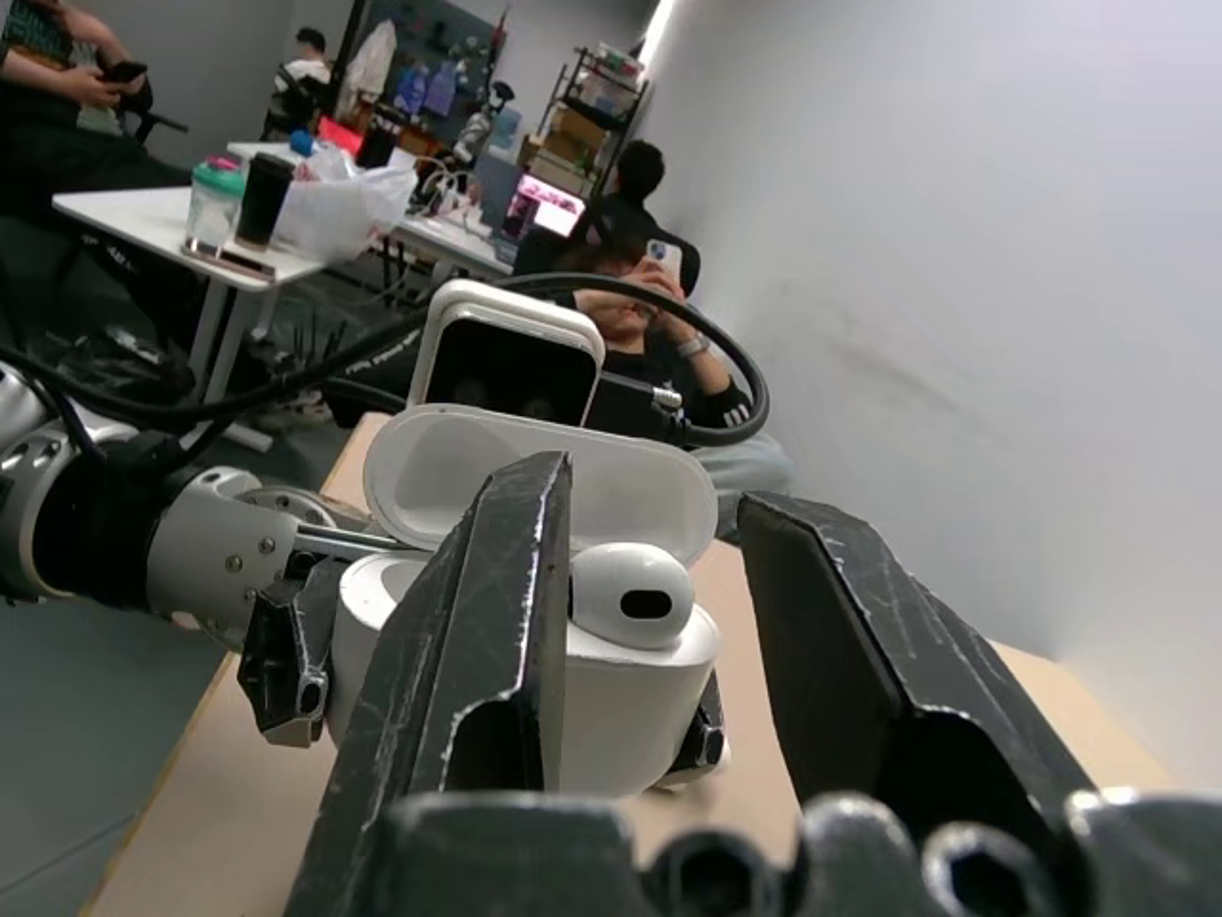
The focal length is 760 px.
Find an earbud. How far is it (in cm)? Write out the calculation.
Position in the image: (634, 597)
Endpoints: (630, 646), (634, 543)
Apparent span = √((634 - 630)² + (646 - 543)²) = 103 px
Physical span ≈ 1.8 cm
Depth = focal length · physical span / apparent span = 760 · 1.8 / 103 = 13.3 cm
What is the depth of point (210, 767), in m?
0.285
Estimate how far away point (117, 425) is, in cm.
26.7
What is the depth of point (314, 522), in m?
0.254
